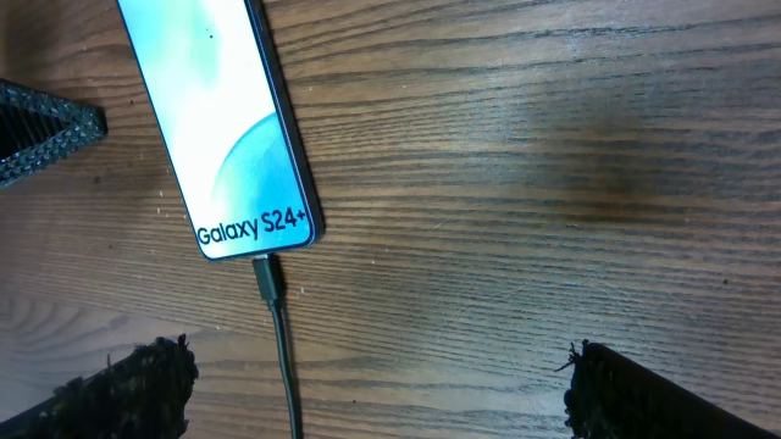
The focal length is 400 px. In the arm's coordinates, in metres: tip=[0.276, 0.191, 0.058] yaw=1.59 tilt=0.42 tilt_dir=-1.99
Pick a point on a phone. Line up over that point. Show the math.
Phone: at (201, 43)
Where the gripper would land: (453, 266)
Offset right in the image: about -0.109 m
Offset up in the image: about 0.087 m
Image right, in the arm's axes = (cos(yaw), sin(yaw)) = (cos(1.59), sin(1.59)) = (-0.019, 1.000)
Image up, in the arm's axes = (-sin(yaw), cos(yaw)) = (-1.000, -0.019)
Move = offset right * image right + offset up * image up = -0.109 * (-0.019, 1.000) + 0.087 * (-1.000, -0.019) = (-0.085, -0.111) m
Goal = tip + move = (0.276, 0.191) + (-0.085, -0.111) = (0.191, 0.080) m
Length of the move = sqrt((-0.085)^2 + (-0.111)^2) = 0.140 m
Lined up before the move (within 0.02 m)? 0.140 >= 0.02, so no
